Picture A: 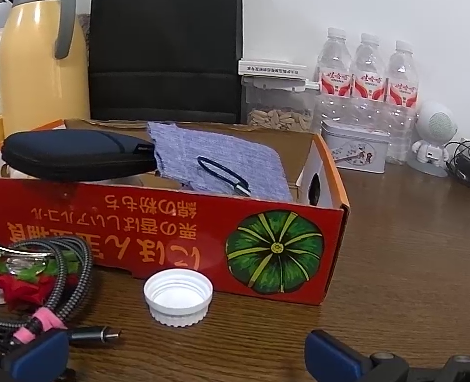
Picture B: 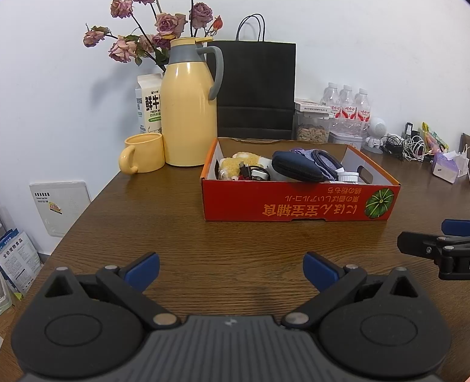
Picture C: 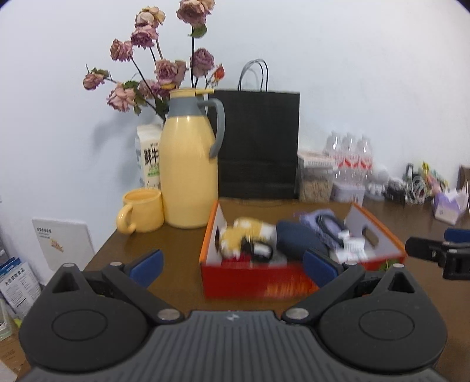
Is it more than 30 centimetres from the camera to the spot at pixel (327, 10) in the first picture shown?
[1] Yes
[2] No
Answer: [1] Yes
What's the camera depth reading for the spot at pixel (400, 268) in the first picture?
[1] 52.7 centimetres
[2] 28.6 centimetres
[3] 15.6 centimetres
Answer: [2] 28.6 centimetres
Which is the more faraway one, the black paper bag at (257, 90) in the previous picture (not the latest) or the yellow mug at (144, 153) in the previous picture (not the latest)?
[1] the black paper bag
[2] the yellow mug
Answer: [1] the black paper bag
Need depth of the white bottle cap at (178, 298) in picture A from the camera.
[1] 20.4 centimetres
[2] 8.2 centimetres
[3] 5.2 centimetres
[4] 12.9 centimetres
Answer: [1] 20.4 centimetres
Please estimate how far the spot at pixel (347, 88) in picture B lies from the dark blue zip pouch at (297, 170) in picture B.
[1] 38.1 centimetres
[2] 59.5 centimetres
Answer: [2] 59.5 centimetres
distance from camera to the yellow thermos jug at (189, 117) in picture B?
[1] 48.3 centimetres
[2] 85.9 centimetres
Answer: [1] 48.3 centimetres
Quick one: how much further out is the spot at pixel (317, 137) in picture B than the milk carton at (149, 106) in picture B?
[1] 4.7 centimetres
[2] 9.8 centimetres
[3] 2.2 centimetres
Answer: [2] 9.8 centimetres
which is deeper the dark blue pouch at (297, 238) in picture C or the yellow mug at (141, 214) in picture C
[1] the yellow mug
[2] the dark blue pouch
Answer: [1] the yellow mug
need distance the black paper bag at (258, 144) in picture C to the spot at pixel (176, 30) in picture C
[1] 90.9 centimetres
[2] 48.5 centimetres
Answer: [2] 48.5 centimetres
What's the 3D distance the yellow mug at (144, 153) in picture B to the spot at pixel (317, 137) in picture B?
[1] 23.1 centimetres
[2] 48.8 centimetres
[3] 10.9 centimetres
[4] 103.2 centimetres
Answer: [2] 48.8 centimetres
